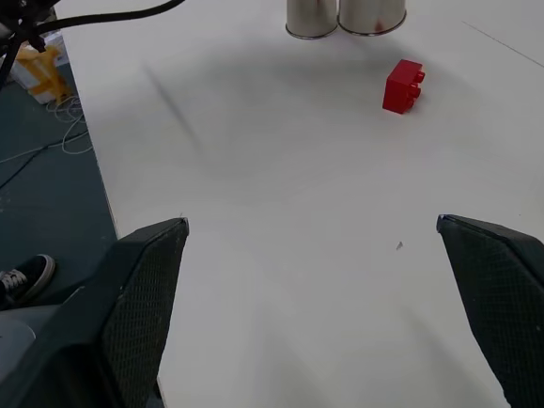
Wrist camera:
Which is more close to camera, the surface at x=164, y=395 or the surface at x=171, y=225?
surface at x=171, y=225
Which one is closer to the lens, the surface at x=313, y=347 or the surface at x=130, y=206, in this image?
surface at x=313, y=347
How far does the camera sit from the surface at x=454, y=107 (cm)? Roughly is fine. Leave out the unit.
31
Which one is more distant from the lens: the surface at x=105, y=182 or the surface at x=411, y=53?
surface at x=411, y=53
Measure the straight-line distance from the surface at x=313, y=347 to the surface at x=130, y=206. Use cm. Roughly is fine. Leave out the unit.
17
